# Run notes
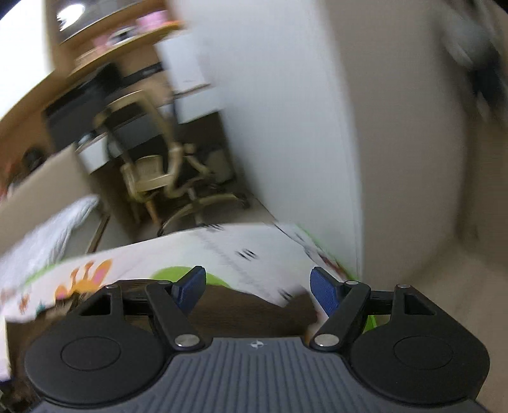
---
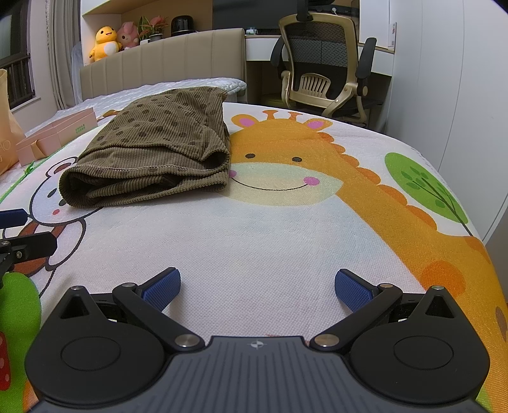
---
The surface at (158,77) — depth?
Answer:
The surface at (158,77) sits about 1249 mm away.
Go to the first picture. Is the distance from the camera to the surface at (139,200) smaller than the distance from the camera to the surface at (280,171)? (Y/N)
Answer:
N
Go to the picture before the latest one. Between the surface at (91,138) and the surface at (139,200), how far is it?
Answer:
~652 mm
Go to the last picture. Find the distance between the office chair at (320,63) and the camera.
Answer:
Somewhere near 1102 mm.
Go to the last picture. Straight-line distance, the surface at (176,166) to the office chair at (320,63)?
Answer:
I'd say 1273 mm.
